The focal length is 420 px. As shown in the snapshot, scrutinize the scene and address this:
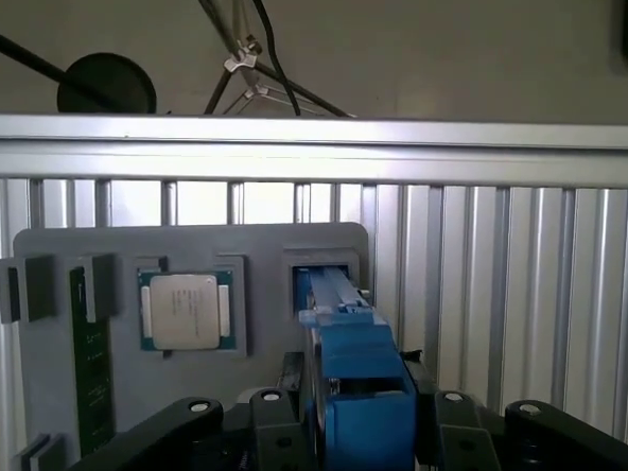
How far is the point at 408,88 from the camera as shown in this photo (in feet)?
3.42

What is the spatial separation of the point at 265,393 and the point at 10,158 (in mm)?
229

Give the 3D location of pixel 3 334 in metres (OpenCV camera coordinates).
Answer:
(-0.186, 0.060, 0.250)

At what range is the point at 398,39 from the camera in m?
1.04

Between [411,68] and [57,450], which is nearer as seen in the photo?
[57,450]

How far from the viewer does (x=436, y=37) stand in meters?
1.04

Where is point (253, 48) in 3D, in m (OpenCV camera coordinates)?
(-0.099, -0.305, 0.685)

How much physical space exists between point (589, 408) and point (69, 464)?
1.027ft

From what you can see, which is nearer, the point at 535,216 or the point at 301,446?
the point at 301,446

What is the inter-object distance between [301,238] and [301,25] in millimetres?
952

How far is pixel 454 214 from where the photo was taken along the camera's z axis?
0.25 m

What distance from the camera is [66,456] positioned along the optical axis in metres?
0.24

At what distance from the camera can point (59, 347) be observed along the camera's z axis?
242mm

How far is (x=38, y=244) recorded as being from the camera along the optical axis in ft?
0.79

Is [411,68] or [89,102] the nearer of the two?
[89,102]

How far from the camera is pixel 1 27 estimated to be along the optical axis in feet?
3.41

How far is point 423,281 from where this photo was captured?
0.25 metres

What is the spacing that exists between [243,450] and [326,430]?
0.02 metres

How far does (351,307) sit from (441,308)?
0.13m

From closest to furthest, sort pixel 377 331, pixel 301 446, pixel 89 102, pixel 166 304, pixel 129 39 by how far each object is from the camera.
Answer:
pixel 301 446
pixel 377 331
pixel 166 304
pixel 89 102
pixel 129 39

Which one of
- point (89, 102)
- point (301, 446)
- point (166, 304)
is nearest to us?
point (301, 446)

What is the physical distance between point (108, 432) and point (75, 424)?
0.03 metres

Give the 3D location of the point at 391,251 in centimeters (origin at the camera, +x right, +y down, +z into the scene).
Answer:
(4.6, 1.0, 25.0)
